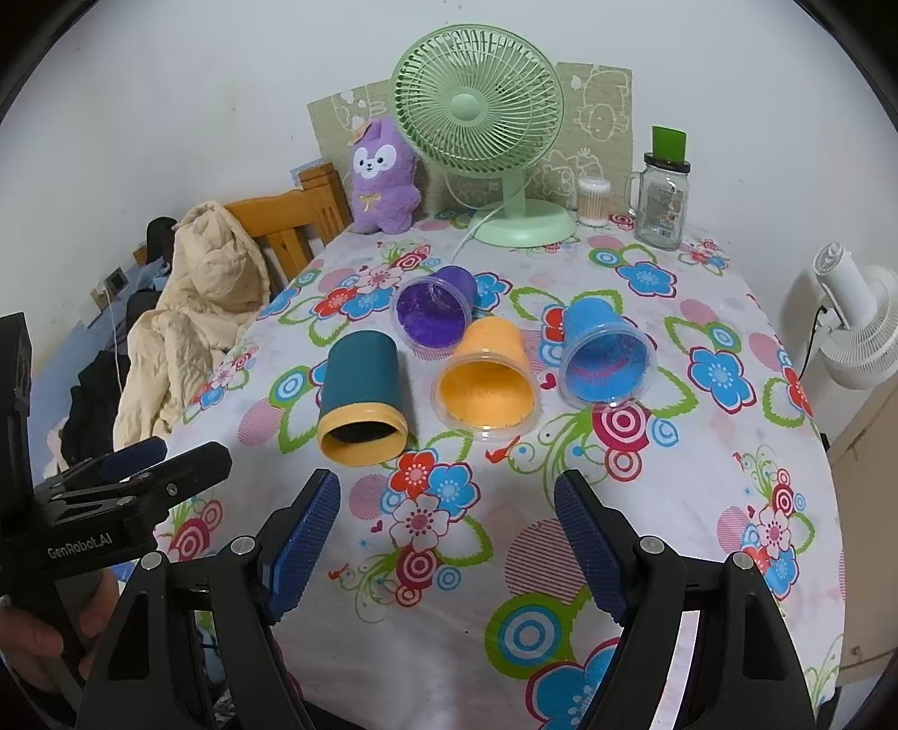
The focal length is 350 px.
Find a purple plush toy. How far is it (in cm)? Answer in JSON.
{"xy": [385, 194], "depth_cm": 51.9}
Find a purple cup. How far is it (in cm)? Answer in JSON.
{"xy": [431, 308], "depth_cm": 37.0}
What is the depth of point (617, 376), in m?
0.269
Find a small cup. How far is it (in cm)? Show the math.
Location: (366, 439)
Edges: (320, 404), (400, 393)
Size in pixels = √((400 − 320)² + (404 − 393)²) = 81 px
Actual size ≈ 6.0 cm
Distance = focal length × actual size / size in pixels = 350 × 6.0 / 81 = 25.9 cm
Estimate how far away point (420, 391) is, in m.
0.306
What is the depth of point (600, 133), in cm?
42.5
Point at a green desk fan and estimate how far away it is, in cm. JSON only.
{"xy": [478, 105], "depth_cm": 29.1}
